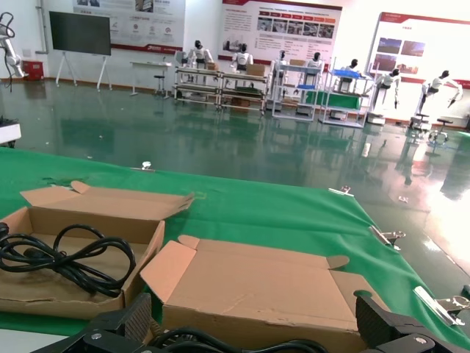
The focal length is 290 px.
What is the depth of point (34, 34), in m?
6.297
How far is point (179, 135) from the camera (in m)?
4.466
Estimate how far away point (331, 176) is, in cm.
359.4
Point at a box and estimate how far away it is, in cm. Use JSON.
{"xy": [128, 215], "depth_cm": 52.5}
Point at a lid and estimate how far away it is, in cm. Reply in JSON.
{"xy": [116, 202], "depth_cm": 63.5}
